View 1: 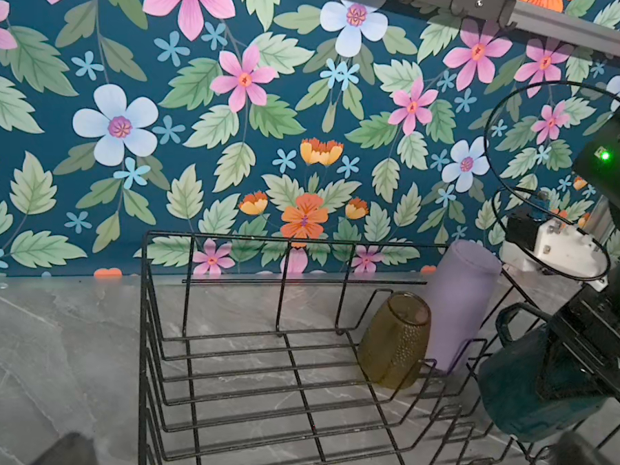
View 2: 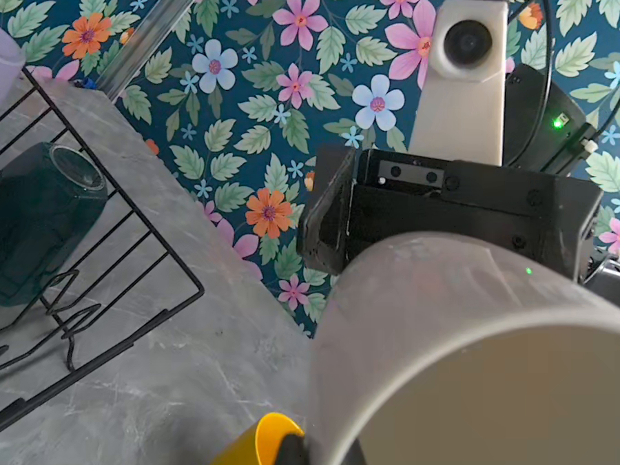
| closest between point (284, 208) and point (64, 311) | point (64, 311) |
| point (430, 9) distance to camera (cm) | 72.4 |
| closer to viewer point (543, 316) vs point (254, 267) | point (543, 316) |
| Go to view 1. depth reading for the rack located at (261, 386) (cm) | 51.3 |
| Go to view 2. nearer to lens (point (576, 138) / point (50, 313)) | point (576, 138) |
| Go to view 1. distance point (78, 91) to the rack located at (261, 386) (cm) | 35.3 |
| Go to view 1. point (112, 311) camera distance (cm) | 54.7 |
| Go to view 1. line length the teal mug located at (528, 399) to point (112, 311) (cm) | 44.5 |
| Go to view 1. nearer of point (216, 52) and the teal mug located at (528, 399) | teal mug located at (528, 399) |
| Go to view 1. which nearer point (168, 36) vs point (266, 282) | point (168, 36) |
